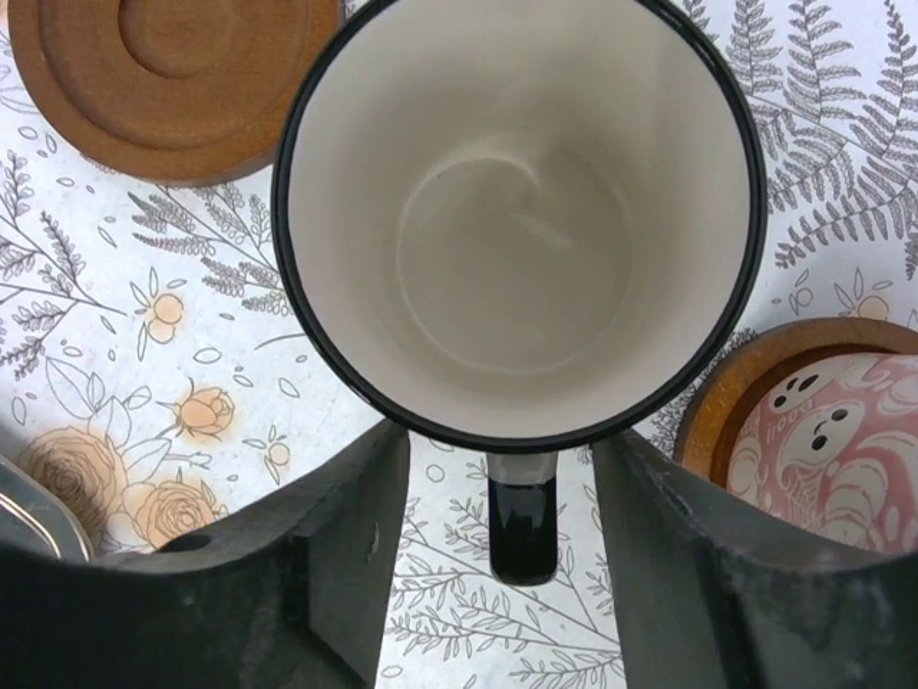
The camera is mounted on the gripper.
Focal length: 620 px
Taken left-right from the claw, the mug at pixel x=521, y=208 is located 0.005 m to the right.
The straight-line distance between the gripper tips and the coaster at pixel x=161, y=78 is 0.168 m.
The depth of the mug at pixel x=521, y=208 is 0.149 m.
